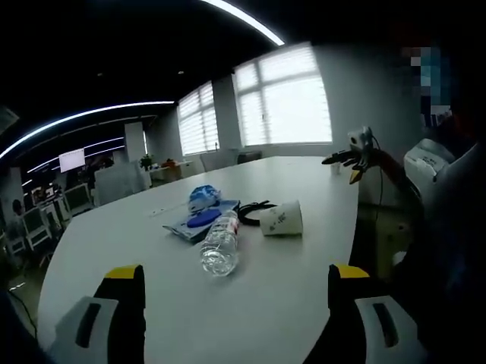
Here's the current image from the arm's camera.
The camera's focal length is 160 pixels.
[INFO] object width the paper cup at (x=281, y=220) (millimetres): 57
